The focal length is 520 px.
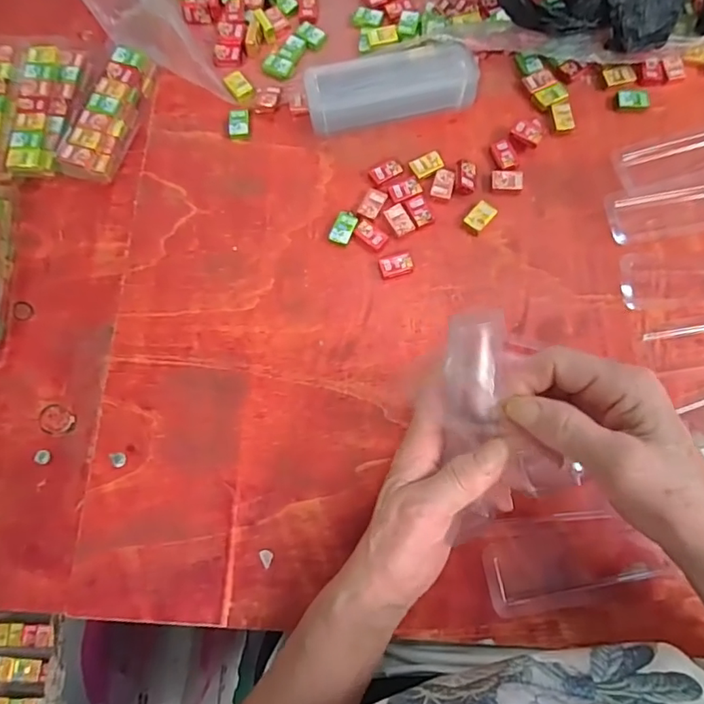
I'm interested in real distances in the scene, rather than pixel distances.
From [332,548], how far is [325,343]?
15.1 cm

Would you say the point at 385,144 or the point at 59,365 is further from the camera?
the point at 385,144

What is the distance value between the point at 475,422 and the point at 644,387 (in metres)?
0.089

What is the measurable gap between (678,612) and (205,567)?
323mm

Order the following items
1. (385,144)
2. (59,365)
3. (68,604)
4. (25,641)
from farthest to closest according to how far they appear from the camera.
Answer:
1. (25,641)
2. (385,144)
3. (59,365)
4. (68,604)

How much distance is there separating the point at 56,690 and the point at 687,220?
62.3cm

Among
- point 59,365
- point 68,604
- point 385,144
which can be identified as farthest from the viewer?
point 385,144

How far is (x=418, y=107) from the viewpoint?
46.4 cm

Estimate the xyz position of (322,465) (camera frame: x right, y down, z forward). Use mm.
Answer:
(-21, 84, 386)

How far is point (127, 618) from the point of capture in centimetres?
36.4

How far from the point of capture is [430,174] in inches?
17.23

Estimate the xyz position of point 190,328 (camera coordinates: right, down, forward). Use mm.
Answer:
(-128, -19, 416)

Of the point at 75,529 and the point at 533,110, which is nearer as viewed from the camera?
the point at 75,529

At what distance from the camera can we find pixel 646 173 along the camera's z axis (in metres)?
0.431

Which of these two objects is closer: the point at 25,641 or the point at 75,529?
the point at 75,529

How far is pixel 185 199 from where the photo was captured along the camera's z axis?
44.8 centimetres

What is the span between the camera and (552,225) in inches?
16.95

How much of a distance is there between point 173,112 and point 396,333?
0.935ft

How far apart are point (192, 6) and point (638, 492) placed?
53.5 cm

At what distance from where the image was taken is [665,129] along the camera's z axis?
17.81 inches

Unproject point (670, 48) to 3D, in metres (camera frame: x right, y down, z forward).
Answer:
(0.279, -0.266, 0.460)

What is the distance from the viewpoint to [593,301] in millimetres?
414

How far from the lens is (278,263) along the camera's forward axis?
429mm
